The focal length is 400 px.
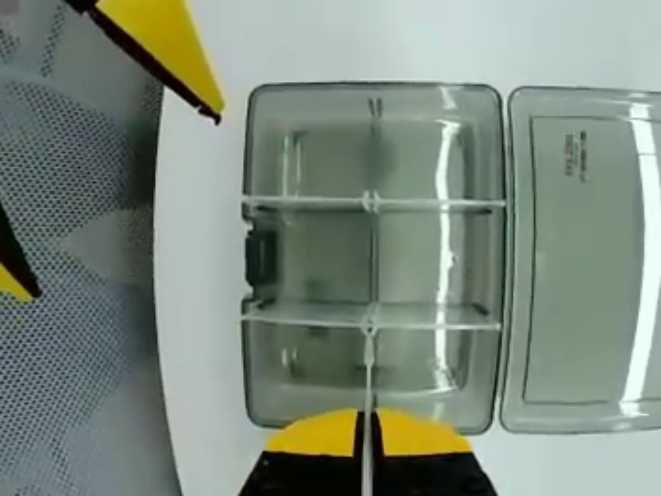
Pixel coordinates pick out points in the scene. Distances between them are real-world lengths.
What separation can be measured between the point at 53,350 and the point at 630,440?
0.392 metres

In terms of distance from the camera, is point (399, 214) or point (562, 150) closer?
point (562, 150)

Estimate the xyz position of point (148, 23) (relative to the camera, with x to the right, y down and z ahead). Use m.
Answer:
(-0.045, -0.054, 0.077)

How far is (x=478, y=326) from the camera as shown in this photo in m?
0.159

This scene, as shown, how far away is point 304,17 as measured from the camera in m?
0.217

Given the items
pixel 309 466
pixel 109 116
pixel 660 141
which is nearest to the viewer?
pixel 309 466

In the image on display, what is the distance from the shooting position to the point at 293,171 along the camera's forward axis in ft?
0.711

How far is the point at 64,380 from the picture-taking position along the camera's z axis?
8.17 inches

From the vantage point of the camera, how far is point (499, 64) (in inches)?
7.89

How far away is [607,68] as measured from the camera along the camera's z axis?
0.189 m

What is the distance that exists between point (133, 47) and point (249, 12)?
175 millimetres

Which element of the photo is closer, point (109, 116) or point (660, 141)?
point (660, 141)

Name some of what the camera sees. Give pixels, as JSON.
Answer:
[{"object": "open clear plastic box", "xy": [371, 248]}, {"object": "thin clear divider", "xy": [367, 375]}]

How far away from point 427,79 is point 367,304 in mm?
132

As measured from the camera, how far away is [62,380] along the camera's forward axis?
0.206 meters

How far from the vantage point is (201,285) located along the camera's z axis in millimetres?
229

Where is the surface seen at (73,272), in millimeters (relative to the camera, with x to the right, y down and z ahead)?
(-167, 17, 218)

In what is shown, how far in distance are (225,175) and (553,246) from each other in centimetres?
18.1
